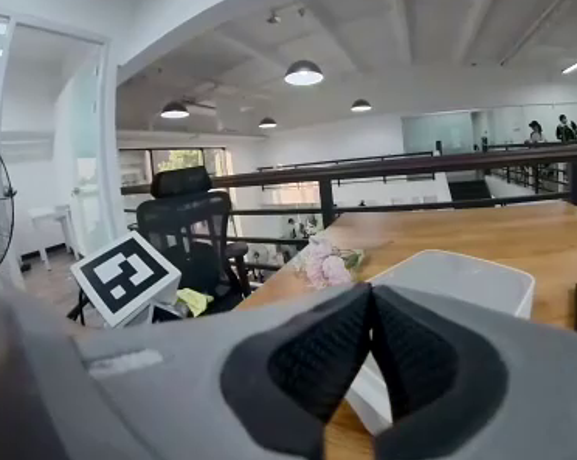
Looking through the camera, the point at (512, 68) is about 8.1 feet away.
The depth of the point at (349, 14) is 7.7 feet.
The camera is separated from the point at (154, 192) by 4.7 feet.
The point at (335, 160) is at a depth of 16.4 feet.
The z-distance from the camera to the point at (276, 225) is 16.1 feet.
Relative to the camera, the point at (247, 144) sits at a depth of 18.8 feet.
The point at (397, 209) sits 3.3 feet from the camera.
